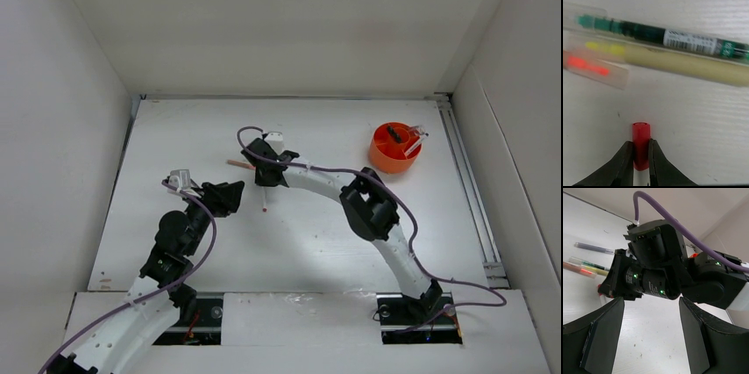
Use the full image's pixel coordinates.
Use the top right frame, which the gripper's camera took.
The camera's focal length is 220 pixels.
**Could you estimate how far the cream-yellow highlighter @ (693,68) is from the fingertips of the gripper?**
6 cm

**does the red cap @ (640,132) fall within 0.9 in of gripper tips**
yes

